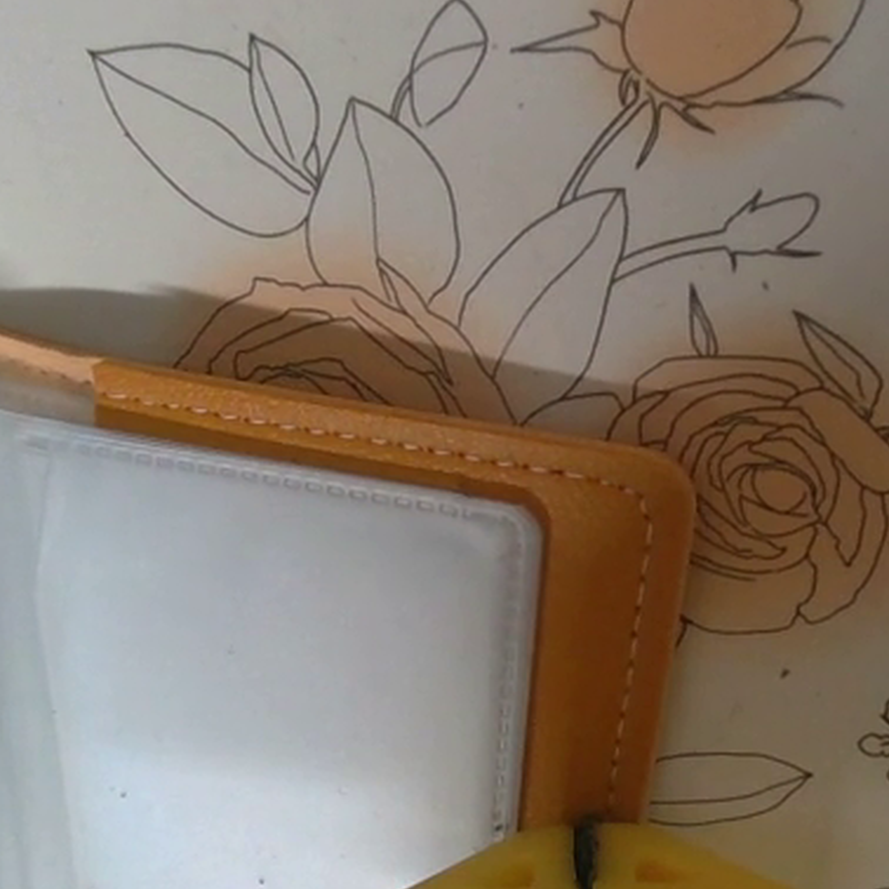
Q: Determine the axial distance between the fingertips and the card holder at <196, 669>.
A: Roughly 10mm ahead of the tips.
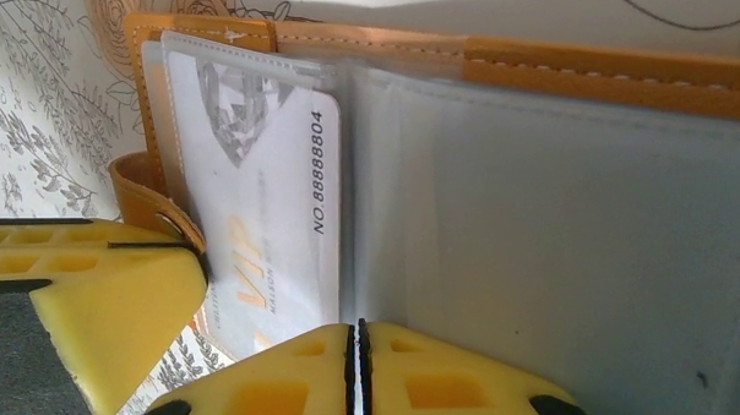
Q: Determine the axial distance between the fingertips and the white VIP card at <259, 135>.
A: Roughly 22mm ahead of the tips.
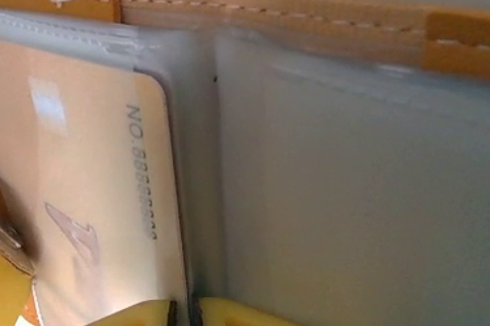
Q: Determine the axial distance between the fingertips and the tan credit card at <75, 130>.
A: Roughly 10mm ahead of the tips.
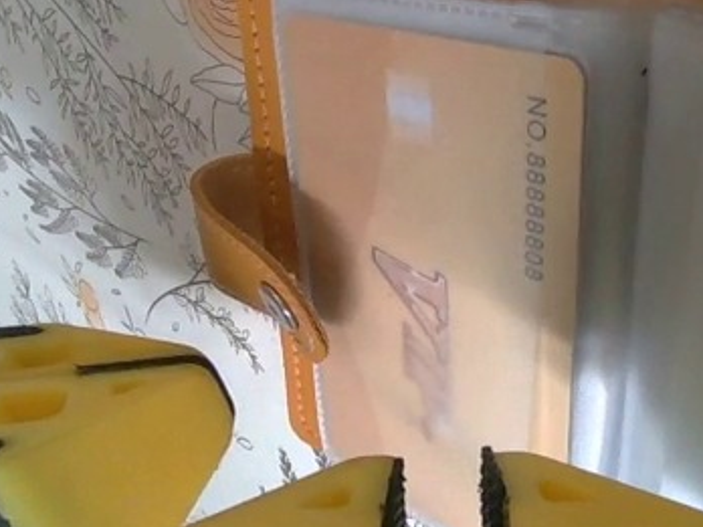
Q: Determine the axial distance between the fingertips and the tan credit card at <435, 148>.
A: Roughly 30mm ahead of the tips.
